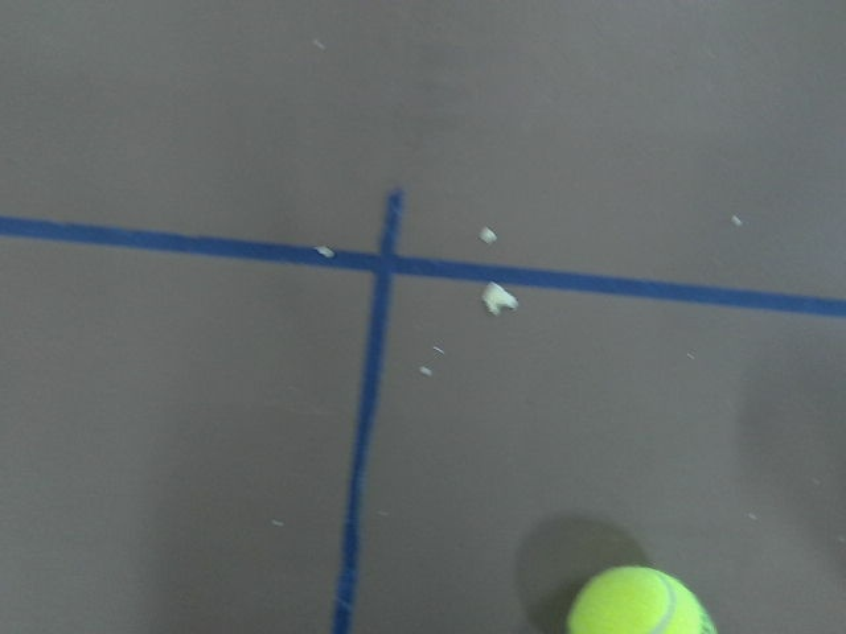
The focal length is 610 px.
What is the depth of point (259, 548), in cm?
31.8
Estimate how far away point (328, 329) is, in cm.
31.9
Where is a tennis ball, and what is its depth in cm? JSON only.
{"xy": [641, 604], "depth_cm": 29.3}
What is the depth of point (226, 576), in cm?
31.7
